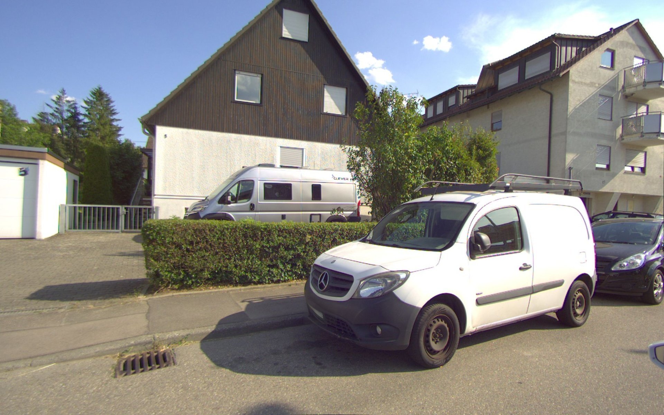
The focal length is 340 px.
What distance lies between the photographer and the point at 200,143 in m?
13.2

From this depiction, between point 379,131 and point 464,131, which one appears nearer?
point 379,131

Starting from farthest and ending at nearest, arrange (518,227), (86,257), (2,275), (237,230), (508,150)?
(508,150), (86,257), (2,275), (237,230), (518,227)

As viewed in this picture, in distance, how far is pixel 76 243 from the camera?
9.54 metres

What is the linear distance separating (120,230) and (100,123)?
220 ft

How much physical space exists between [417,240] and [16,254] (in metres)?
8.98

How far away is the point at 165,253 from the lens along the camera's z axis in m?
5.05

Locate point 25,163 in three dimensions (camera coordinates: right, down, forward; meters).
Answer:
(-8.78, -1.28, 9.69)

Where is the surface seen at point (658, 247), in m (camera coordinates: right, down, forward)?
(6.02, 0.68, 6.33)

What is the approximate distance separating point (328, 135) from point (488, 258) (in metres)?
12.1

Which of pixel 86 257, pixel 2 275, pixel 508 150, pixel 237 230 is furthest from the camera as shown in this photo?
pixel 508 150

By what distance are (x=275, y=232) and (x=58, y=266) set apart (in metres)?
4.71

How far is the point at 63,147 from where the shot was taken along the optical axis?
6291 centimetres

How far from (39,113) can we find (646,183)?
85.9 metres

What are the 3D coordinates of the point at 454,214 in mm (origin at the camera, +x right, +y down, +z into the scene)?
(1449, 50, 4097)

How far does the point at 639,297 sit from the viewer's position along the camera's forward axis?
19.9 ft

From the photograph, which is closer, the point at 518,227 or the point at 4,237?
the point at 518,227

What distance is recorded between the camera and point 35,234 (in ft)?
31.8

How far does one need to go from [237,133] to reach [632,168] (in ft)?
77.0

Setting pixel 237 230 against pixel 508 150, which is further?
pixel 508 150

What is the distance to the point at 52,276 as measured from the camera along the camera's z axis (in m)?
6.08

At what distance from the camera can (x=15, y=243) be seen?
29.1 ft

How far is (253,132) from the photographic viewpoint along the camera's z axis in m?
13.8
